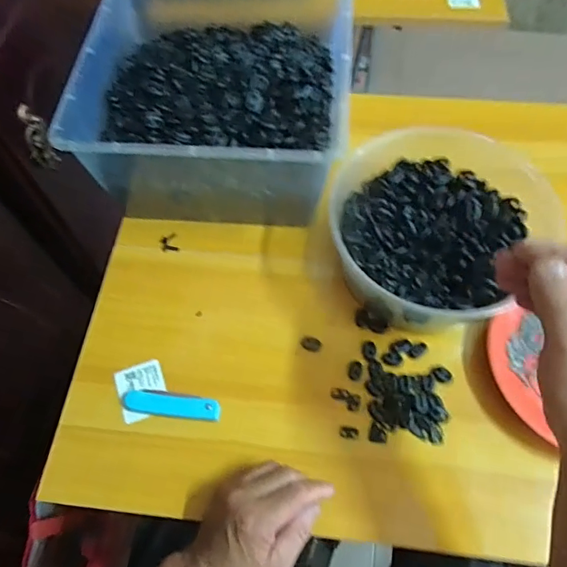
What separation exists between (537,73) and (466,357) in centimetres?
181.2

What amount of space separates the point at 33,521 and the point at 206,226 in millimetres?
517

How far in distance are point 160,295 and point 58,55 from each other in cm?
34.6

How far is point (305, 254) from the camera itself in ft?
1.812

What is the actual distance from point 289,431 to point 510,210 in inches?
13.34

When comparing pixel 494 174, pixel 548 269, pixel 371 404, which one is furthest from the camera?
pixel 494 174

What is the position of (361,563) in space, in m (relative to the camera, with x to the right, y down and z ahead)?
(0.150, 0.537, 0.832)

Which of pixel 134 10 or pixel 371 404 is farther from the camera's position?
pixel 134 10

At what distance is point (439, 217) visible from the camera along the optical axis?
523mm

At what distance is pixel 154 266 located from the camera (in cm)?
54.6

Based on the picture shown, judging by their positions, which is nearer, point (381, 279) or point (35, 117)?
point (381, 279)

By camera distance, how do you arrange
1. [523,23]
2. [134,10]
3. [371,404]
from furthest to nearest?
1. [523,23]
2. [134,10]
3. [371,404]

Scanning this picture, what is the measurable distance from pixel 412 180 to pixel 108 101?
0.375m

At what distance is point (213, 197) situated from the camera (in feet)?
1.838

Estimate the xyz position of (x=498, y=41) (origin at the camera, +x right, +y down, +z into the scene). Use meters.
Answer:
(0.819, -0.918, 1.815)

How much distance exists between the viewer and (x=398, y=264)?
0.508 meters

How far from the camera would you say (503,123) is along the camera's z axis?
64.4 centimetres

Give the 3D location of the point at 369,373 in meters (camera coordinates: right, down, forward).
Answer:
(0.091, 0.096, 0.477)

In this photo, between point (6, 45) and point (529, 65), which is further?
point (529, 65)

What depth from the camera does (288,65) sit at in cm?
56.6

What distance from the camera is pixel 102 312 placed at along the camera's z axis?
510 mm

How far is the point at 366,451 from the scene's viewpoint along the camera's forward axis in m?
0.445

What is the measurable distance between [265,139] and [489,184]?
0.855ft
